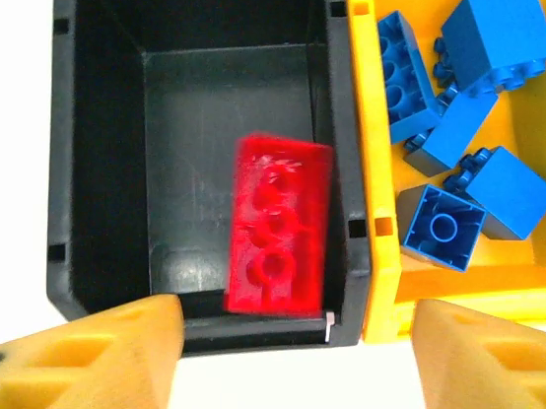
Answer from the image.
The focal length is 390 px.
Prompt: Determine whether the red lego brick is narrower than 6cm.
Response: Yes

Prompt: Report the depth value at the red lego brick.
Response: ~16.2cm

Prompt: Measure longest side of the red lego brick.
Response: ~7.2cm

